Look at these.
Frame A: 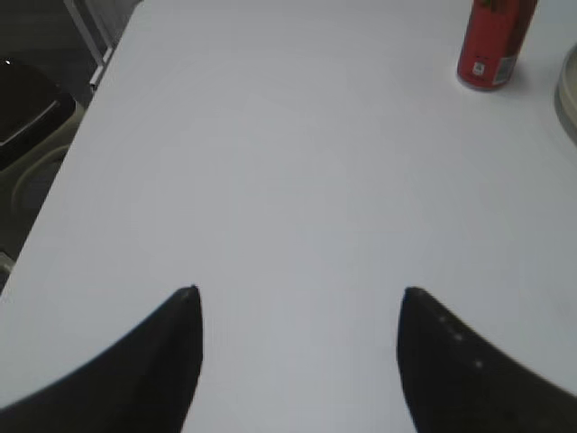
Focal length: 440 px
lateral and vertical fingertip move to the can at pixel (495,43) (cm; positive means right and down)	(19, -6)
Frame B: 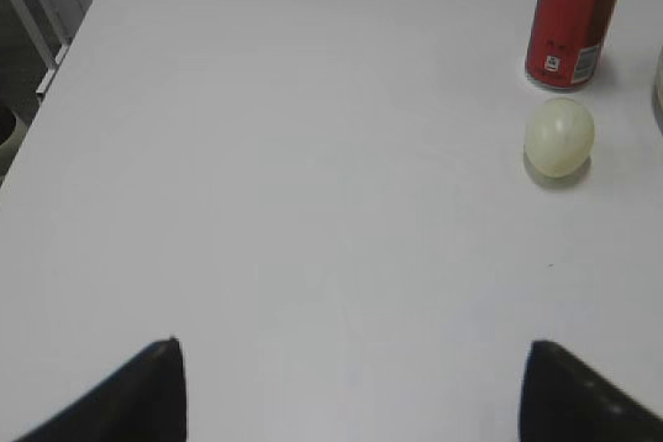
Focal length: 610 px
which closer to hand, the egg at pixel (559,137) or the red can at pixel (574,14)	egg
